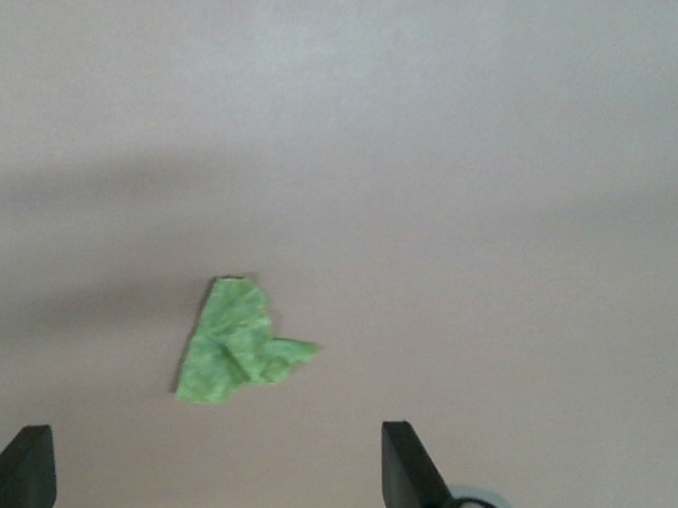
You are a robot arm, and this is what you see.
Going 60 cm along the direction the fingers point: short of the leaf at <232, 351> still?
No
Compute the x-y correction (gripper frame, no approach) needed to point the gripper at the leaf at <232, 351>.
0.7 cm to the left, 7.7 cm down
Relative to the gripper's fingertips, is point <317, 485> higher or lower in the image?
Lower
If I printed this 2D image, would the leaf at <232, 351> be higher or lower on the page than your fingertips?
Higher
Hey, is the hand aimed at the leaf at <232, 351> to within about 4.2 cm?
No
